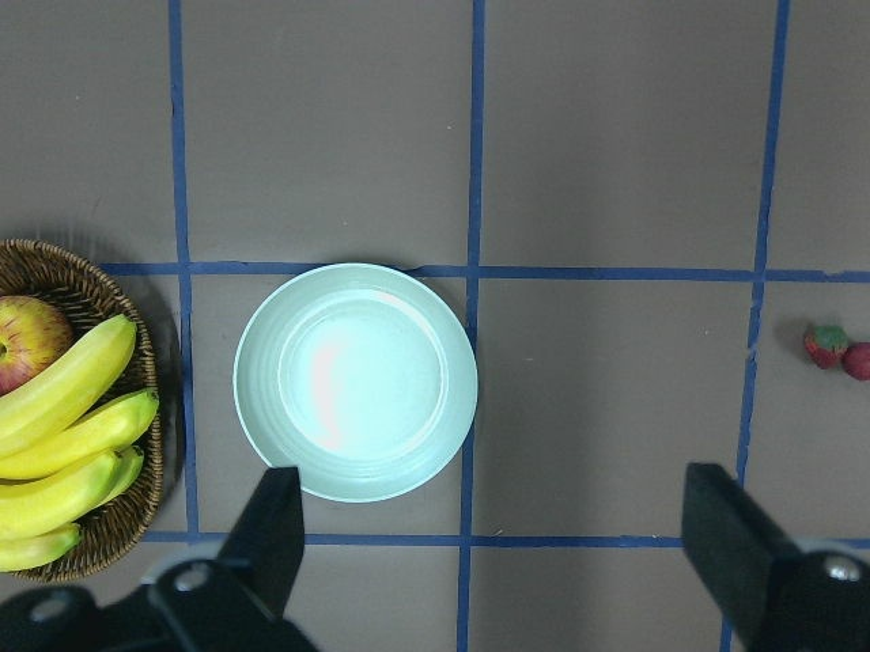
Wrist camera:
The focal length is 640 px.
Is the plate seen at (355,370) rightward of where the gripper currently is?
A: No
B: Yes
A: No
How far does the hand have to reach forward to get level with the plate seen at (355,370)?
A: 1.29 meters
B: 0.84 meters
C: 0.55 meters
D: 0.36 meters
D: 0.36 meters
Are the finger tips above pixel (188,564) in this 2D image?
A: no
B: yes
B: yes
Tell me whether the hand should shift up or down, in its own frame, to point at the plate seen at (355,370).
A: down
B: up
A: down
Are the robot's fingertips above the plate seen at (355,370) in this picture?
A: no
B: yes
A: no
